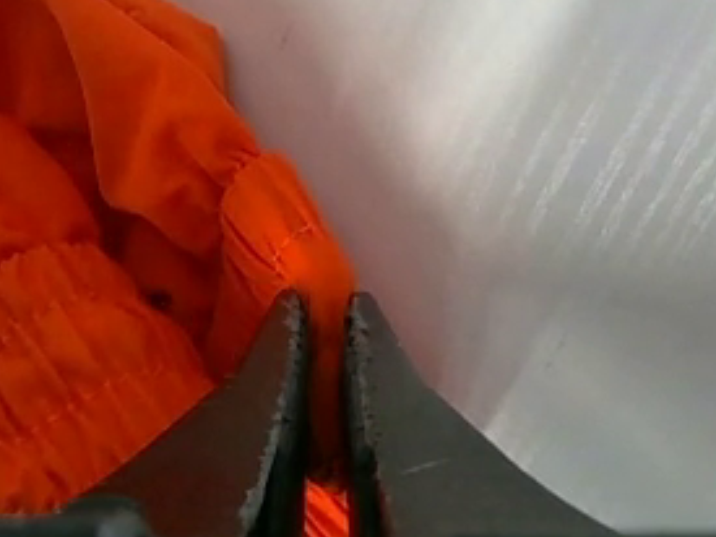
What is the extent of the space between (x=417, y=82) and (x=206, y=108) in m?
0.03

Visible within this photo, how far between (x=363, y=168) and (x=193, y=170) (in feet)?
0.09

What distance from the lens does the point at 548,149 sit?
0.477 feet

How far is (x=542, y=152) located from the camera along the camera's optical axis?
0.479 feet

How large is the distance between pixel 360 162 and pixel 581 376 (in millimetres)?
50

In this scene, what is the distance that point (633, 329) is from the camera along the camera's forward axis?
138mm

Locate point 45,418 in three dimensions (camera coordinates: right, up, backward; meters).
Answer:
(-0.044, -0.021, -0.143)

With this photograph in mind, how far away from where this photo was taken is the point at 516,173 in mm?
149

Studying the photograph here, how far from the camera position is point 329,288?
0.490 feet

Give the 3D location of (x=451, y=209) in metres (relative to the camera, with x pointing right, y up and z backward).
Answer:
(0.015, 0.009, -0.156)

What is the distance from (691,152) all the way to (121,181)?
0.08 meters

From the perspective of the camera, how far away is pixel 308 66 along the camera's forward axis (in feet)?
0.57

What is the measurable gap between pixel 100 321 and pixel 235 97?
0.173 ft

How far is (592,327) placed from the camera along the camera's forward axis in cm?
14.1

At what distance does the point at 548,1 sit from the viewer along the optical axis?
0.476ft

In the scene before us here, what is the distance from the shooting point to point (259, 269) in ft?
0.49

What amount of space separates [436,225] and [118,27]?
0.06 m

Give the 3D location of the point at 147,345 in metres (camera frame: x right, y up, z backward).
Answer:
(-0.032, -0.012, -0.154)
